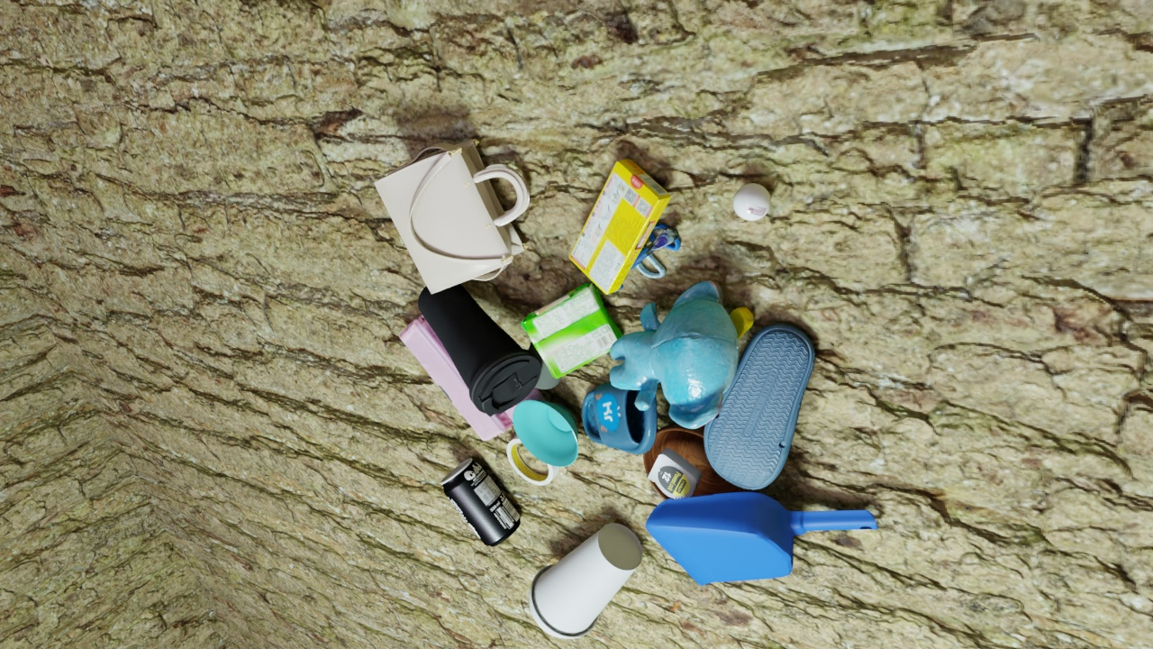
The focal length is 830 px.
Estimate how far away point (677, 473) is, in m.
1.079
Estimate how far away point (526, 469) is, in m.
1.357
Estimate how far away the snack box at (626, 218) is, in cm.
99.9
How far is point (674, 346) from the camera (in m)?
0.947
